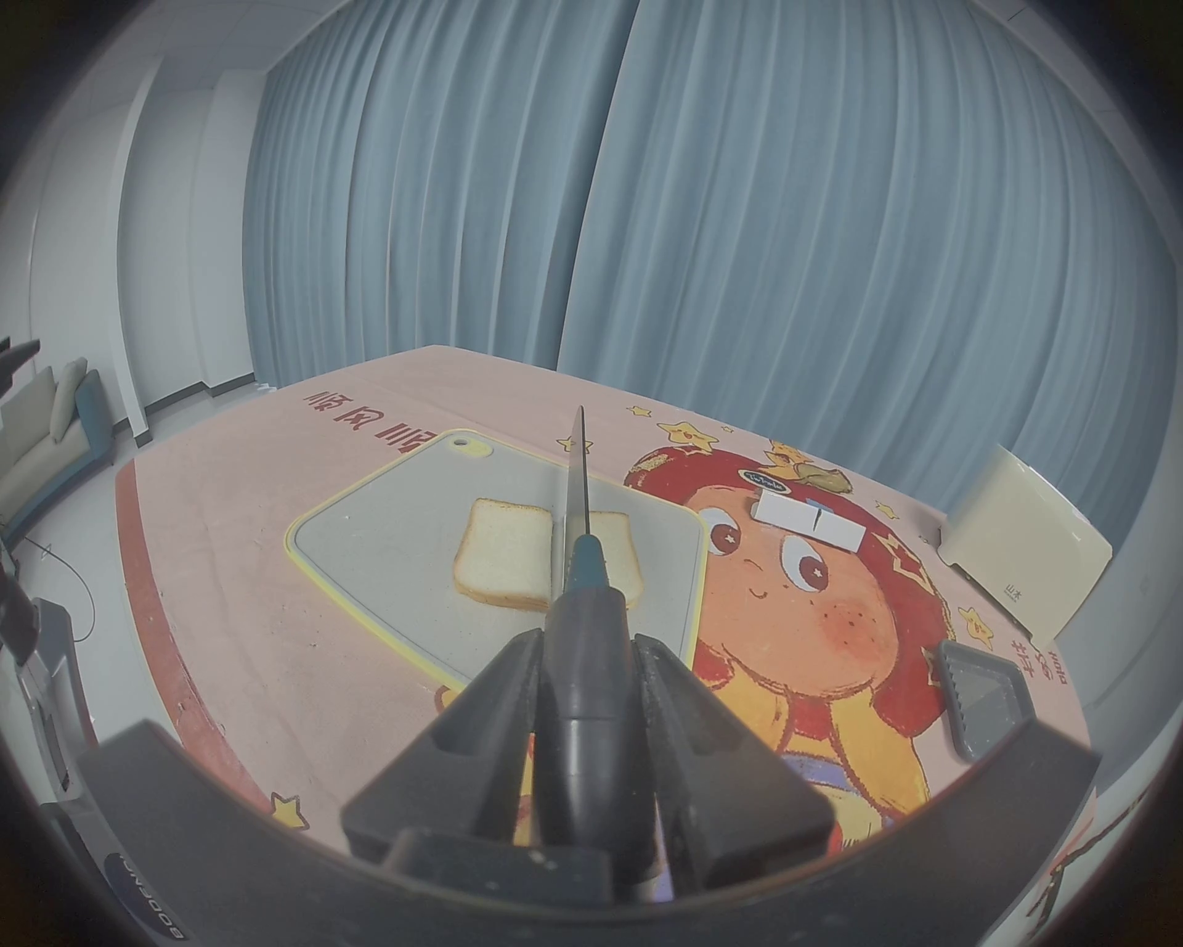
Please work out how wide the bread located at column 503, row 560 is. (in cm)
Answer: Best guess: 5.3 cm.
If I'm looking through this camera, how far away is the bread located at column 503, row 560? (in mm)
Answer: Around 173 mm.
